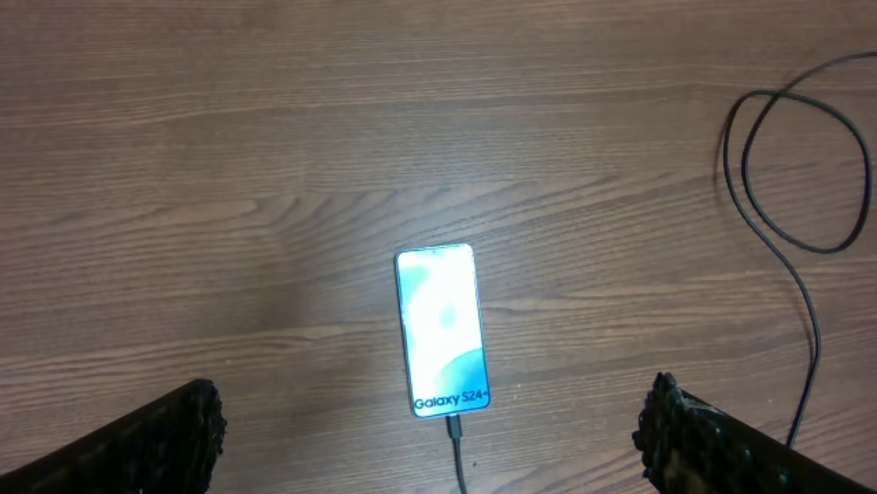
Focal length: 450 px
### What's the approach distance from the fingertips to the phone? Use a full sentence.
The gripper's remaining advance to be level with the phone is 286 mm.

